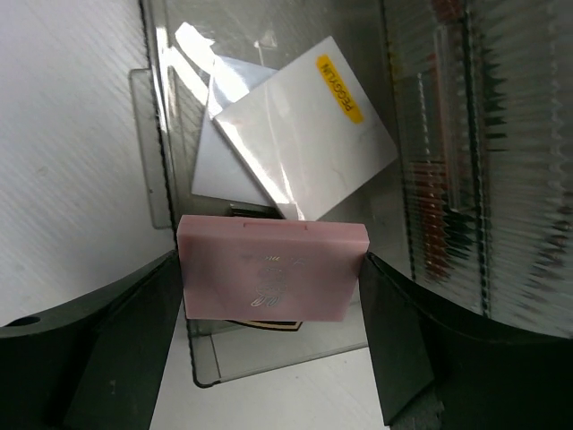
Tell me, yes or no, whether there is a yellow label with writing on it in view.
Yes, there is a yellow label with writing on one of the white items.
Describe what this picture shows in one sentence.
A gripper holds a pink rectangular object above a clear container with white square items in it, next to a ribbed transparent container on a pale surface.
How far is the surface at (392, 389) from me, looking through this camera?
roughly 0.102 m
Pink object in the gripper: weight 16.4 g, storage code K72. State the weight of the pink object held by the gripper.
16.4 g
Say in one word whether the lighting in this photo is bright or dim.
Dim
Report the depth value at the surface at (133, 147).
roughly 0.195 m
Estimate the distance from the camera to the pink square seen at (269, 269).
roughly 0.142 m
